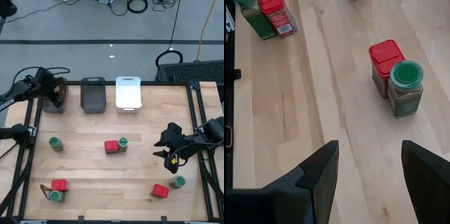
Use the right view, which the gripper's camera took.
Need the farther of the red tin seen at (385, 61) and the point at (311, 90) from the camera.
The point at (311, 90)
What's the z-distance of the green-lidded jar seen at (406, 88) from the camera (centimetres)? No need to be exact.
26 centimetres
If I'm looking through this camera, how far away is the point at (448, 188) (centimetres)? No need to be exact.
6 centimetres
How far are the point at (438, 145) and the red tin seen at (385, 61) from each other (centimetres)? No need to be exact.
16 centimetres
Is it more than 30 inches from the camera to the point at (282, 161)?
No
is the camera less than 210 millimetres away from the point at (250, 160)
No
